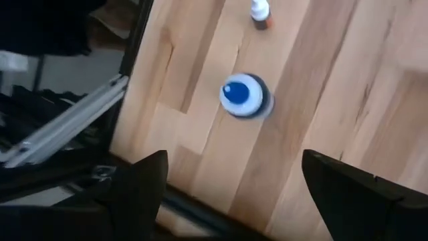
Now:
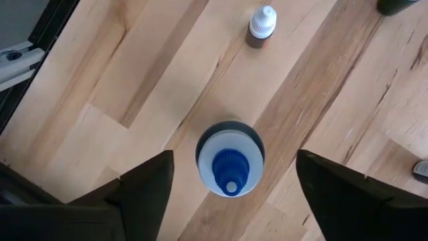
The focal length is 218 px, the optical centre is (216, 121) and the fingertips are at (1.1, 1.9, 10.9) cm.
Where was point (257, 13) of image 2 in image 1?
[251, 3]
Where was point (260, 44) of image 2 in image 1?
[265, 25]
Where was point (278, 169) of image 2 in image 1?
[304, 120]
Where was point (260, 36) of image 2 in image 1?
[260, 19]
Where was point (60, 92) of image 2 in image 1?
[141, 100]
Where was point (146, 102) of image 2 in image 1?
[194, 91]
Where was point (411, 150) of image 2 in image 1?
out of view
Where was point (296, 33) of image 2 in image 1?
[293, 7]
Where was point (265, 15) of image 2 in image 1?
[255, 2]
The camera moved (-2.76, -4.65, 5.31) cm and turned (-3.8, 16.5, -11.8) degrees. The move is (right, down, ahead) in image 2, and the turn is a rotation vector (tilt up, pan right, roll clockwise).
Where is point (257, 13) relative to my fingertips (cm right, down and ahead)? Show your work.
In image 1: (251, 3)
Lens distortion: small
With the camera's turn undone = (251, 3) rotated by (3.8, -16.5, 11.8) degrees = (214, -10)
Parallax in x = 214 - 257 = -43 px
Pixels from centre = 214 - 216 = -2 px
Depth = (focal length * move right - pixels from centre * move ahead) / parallax = (218 * (-2.76) - (-2) * 5.31) / (-43) = (-601.68 - (-10.62)) / (-43) = -591.06 / (-43) = 13.7 cm
Right of the camera = (x - centre x) * depth / focal length = (257 - 216) * 13.7 / 218 = 2.6 cm
Down from the camera = (y - centre y) * depth / focal length = (13 - 121) * 13.7 / 218 = -6.8 cm
From the fingertips = (right, down, depth) - fingertips = (2.6, -6.8, 13.7) - (1.1, 1.9, 10.9) = (1.5, -8.7, 2.8) cm
Between the fingers? no
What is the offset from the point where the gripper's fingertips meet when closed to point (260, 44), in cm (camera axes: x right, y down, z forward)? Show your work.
In image 1: (265, 25)
Lens distortion: small
With the camera's turn undone = (265, 25) rotated by (3.8, -16.5, 11.8) degrees = (222, 17)
Parallax in x = 222 - 260 = -38 px
Pixels from centre = 222 - 216 = 6 px
Depth = (focal length * move right - pixels from centre * move ahead) / parallax = (218 * (-2.76) - 6 * 5.31) / (-38) = (-601.68 - 31.86) / (-38) = -633.54 / (-38) = 16.7 cm
Right of the camera = (x - centre x) * depth / focal length = (260 - 216) * 16.7 / 218 = 3.4 cm
Down from the camera = (y - centre y) * depth / focal length = (44 - 121) * 16.7 / 218 = -5.9 cm
From the fingertips = (right, down, depth) - fingertips = (3.4, -5.9, 16.7) - (1.1, 1.9, 10.9) = (2.3, -7.8, 5.8) cm
Between the fingers? no
